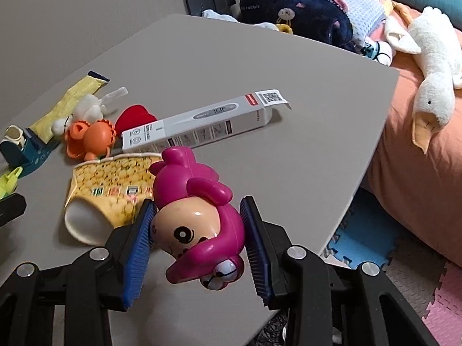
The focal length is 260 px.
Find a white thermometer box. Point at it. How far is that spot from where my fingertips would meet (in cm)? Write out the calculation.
Where the fingertips would meet: at (200, 212), depth ≈ 12.9 cm
White thermometer box: at (212, 123), depth ≈ 23.3 cm
Forward = object depth − fingertip depth = 23.3 − 12.9 = 10.4 cm
Right of the fingertips ≈ 1.2 cm
Down from the fingertips ≈ -5.4 cm
Distance = √(forward² + right² + down²) = √(10.4² + 1.2² + (-5.4)²) = 11.8 cm
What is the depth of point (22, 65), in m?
0.367
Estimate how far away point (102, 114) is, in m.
0.298
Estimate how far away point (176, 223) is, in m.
0.094
